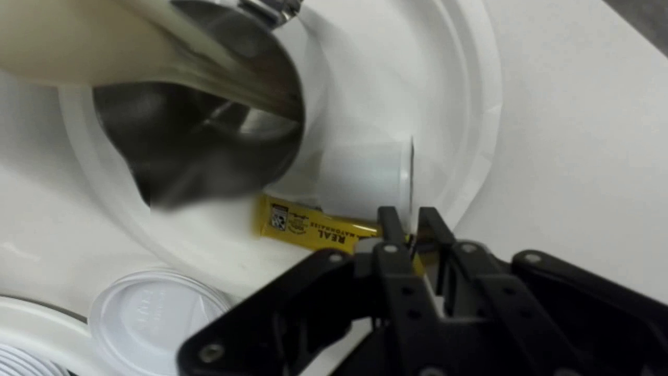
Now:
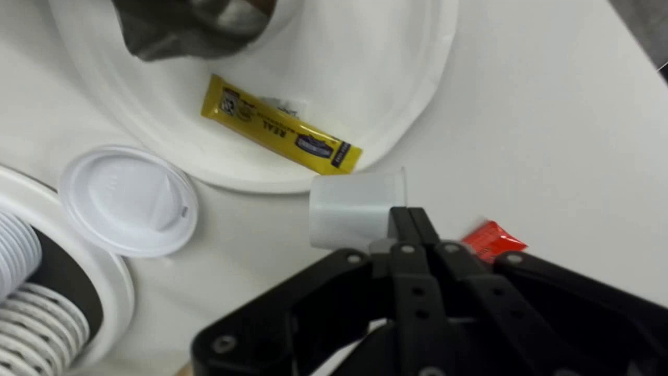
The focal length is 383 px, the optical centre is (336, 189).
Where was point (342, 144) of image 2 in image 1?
hidden
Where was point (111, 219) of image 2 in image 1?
[145, 346]
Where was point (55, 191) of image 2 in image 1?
[85, 322]
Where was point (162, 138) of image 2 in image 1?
[193, 257]
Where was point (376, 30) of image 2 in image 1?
[414, 115]
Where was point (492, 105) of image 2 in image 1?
[559, 174]
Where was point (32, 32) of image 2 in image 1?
[54, 166]
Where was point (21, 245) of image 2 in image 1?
out of view
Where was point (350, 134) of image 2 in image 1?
hidden
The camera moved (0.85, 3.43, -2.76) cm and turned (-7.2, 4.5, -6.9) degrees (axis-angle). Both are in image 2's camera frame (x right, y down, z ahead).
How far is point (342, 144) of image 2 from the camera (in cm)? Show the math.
Match in image 1: hidden, so can't triangulate
Depth ~ 25.6 cm
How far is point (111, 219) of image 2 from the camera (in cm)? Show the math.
Match in image 1: (145, 346)
Lens distortion: small
Corrected for the turn = (145, 346) rotated by (7.2, -4.5, 6.9) degrees = (99, 272)
Shift in y = 272 - 219 = 53 px
Pixels from centre = 272 - 189 = 83 px
Depth = (focal length * move down - pixels from centre * move ahead) / shift = (383 * 3.43 - 83 * (-2.76)) / 53 = (1313.69 - (-229.08)) / 53 = 1542.77 / 53 = 29.1 cm
